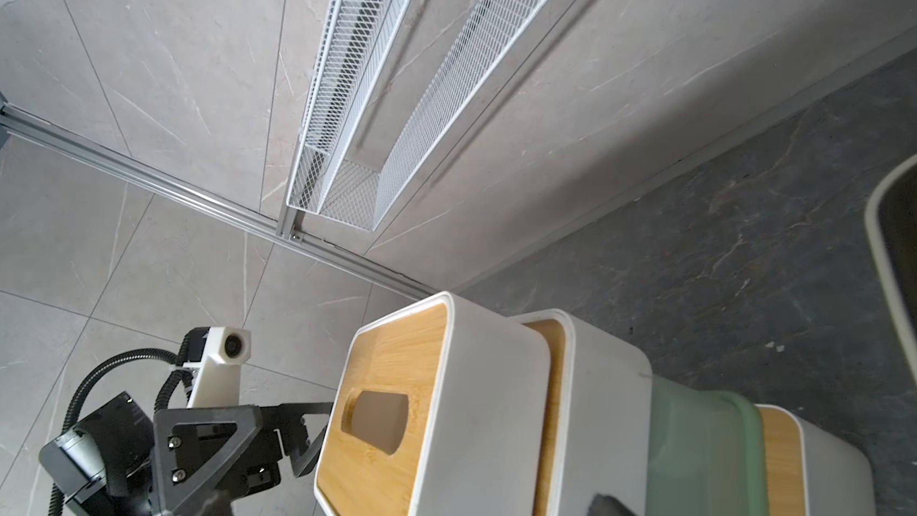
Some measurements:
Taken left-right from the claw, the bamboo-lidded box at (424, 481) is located 0.003 metres right.
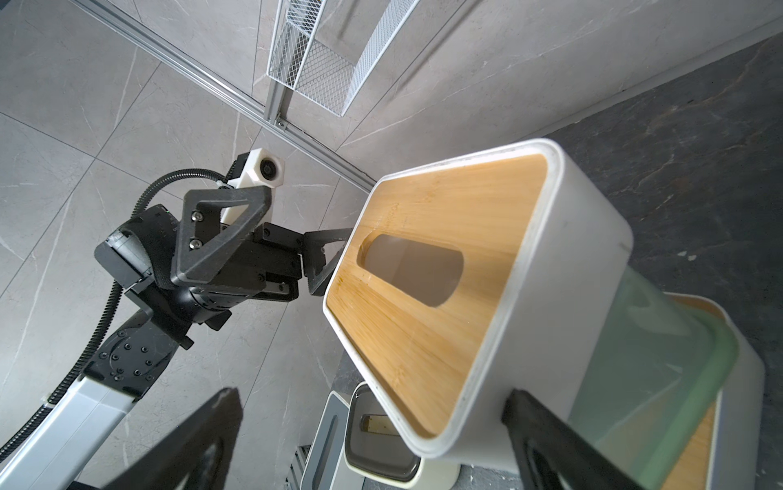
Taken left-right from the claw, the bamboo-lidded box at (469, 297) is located 0.035 metres right.
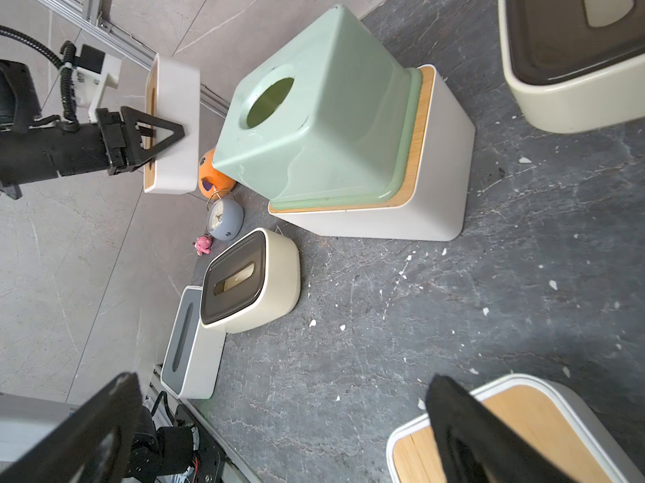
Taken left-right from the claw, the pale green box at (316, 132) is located 0.018 metres right.
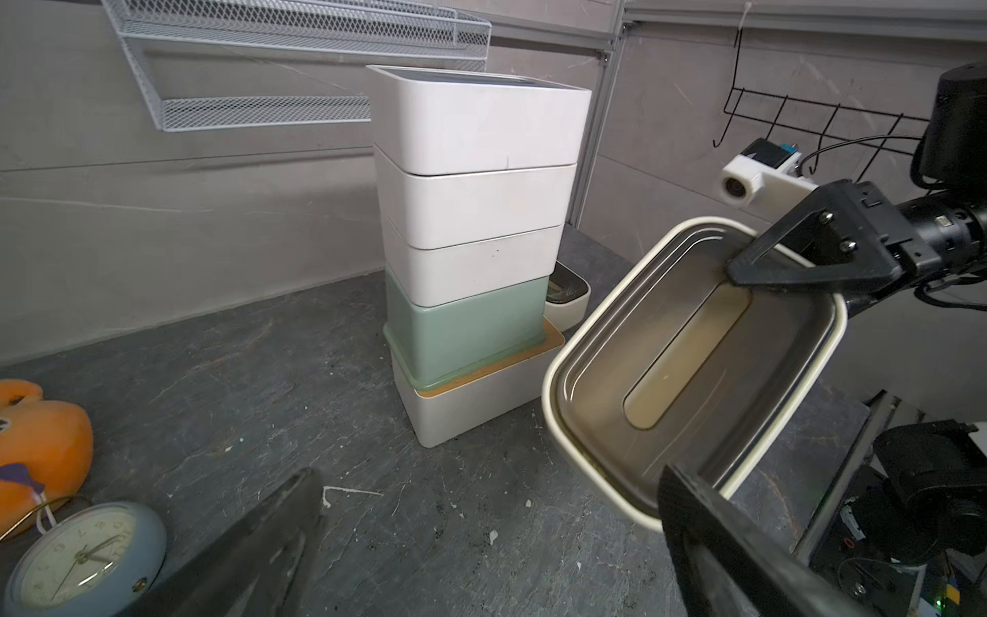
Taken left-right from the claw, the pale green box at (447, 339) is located 0.047 metres left.
